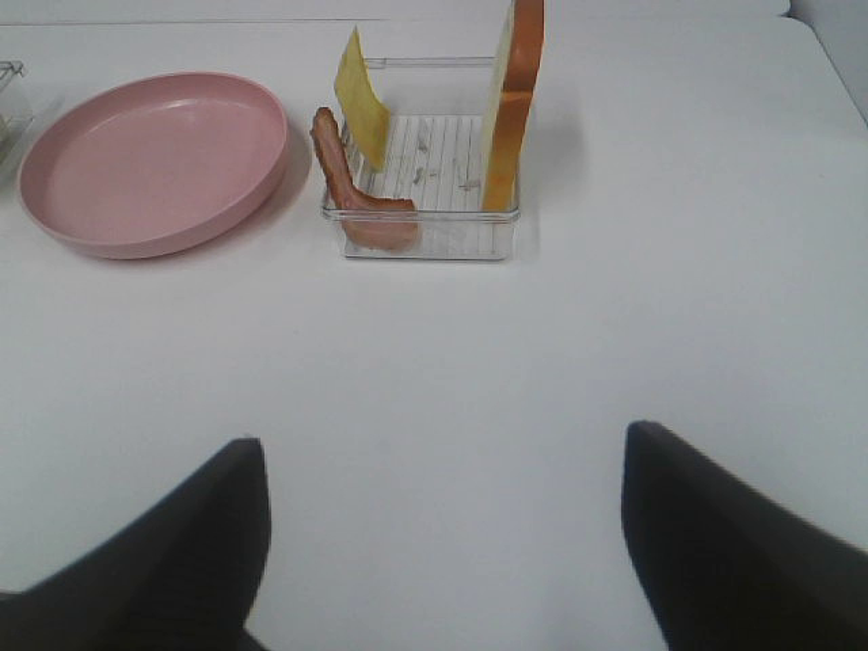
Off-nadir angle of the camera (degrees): 38
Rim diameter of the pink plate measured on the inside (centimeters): 19.7
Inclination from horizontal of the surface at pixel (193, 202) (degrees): 1
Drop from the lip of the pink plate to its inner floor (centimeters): 2.4
